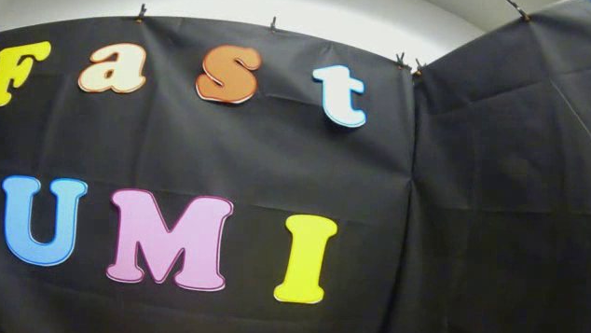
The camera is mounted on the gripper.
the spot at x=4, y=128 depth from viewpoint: 72 cm.
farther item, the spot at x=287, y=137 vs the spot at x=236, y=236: The spot at x=287, y=137.
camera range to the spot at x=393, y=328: 88 cm.
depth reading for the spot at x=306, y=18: 126 cm.
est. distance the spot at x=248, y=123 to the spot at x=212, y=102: 15 cm.
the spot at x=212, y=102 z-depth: 97 cm.
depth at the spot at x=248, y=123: 98 cm.
